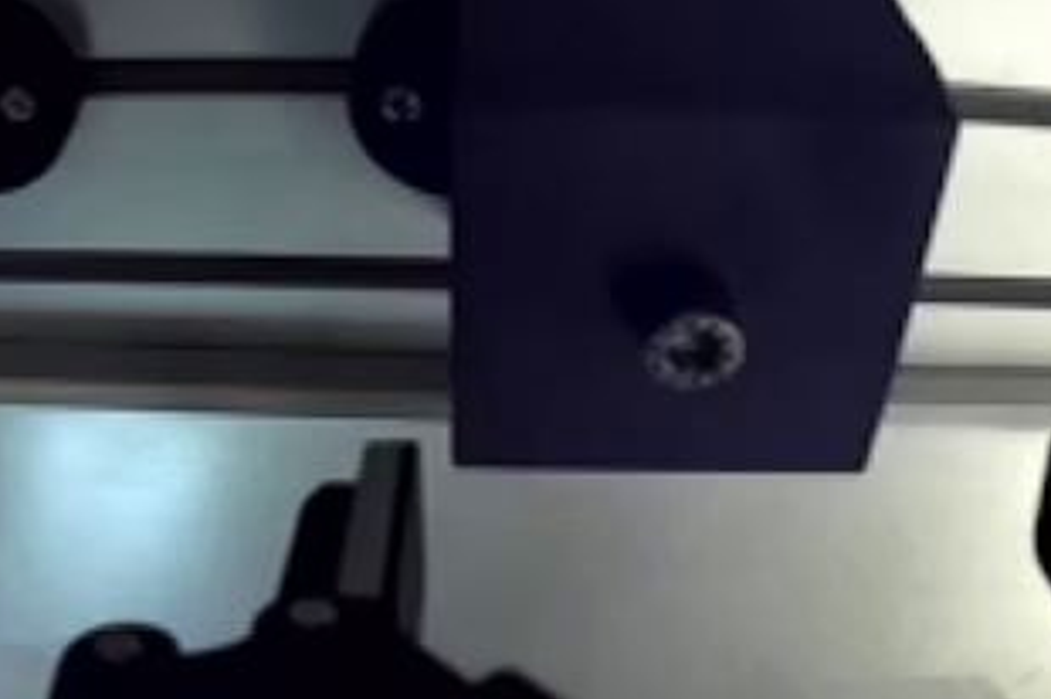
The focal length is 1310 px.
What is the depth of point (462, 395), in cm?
21.6
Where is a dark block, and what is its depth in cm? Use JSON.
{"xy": [689, 76], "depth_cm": 18.8}
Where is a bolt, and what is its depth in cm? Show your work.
Location: (689, 341)
Edge pixels: (645, 349), (744, 349)
Size in pixels = 744 - 645 = 99 px
Real size ≈ 1.5 cm
Distance from the camera = focal length × real size / size in pixels = 1310 × 1.5 / 99 = 19.8 cm
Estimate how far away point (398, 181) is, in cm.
27.4
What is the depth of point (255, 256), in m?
0.295
